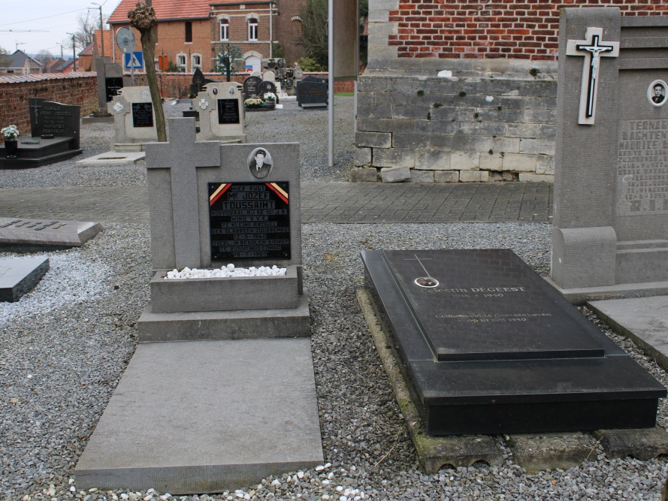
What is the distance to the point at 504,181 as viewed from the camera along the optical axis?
10.6 m

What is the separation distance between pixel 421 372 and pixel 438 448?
0.40m

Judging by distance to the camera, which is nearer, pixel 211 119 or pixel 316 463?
pixel 316 463

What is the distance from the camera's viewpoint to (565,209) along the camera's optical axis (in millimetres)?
5158

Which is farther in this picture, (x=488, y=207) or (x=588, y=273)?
(x=488, y=207)

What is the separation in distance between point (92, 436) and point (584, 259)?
359cm

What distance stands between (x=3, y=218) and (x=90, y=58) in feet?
227

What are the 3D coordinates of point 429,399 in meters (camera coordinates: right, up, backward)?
(0.43, -0.67, -3.14)

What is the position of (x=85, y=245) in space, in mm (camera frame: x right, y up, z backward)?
(-2519, 46, -7091)

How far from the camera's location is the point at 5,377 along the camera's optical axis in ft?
13.7

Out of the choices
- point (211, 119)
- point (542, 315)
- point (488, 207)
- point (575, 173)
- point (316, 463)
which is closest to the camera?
point (316, 463)

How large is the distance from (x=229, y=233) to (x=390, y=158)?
236 inches

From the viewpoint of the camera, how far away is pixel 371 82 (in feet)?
33.8

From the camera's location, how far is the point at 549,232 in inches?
292

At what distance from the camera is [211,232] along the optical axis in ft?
16.3

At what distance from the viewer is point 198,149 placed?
4.82m

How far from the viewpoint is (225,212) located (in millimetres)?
4956

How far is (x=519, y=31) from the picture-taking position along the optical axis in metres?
10.1

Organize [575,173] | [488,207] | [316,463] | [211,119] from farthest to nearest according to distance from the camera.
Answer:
[211,119] → [488,207] → [575,173] → [316,463]

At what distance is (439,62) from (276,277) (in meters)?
6.55

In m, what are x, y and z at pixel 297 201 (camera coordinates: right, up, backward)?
(-0.25, 0.34, -4.94)

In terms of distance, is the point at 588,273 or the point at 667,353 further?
the point at 588,273

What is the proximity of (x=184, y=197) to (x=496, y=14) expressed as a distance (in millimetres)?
6816
